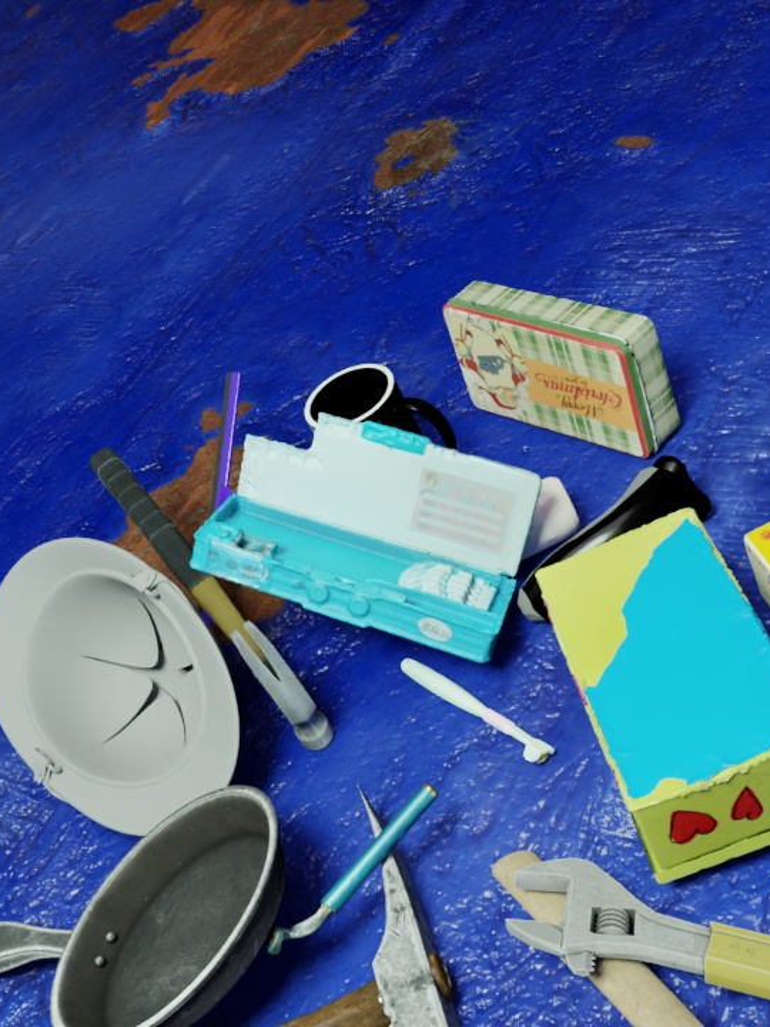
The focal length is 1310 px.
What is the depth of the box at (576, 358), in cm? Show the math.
Edge pixels: (447, 328), (673, 396)
True span across the line of sight ≈ 19.4 cm
Span in pixels = √((673 - 447)² + (396 - 328)²) = 236 px
Distance from the camera = focal length · true span / span in pixels = 1310 · 19.4 / 236 = 107.7 cm
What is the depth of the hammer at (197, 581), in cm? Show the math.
Edge pixels: (99, 450), (328, 745)
True span across the line of sight ≈ 29.1 cm
Span in pixels = √((328 - 99)² + (745 - 450)²) = 373 px
Distance from the camera = focal length · true span / span in pixels = 1310 · 29.1 / 373 = 102.2 cm
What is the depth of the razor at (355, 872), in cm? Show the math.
Edge pixels: (271, 954), (437, 791)
True span across the line of sight ≈ 14.4 cm
Span in pixels = √((437 - 271)² + (954 - 791)²) = 233 px
Distance from the camera = focal length · true span / span in pixels = 1310 · 14.4 / 233 = 81.0 cm
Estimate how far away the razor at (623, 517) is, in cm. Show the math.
Edge pixels: (517, 602), (699, 487)
True span across the line of sight ≈ 15.6 cm
Span in pixels = √((699 - 517)² + (602 - 487)²) = 215 px
Distance from the camera = focal length · true span / span in pixels = 1310 · 15.6 / 215 = 95.1 cm
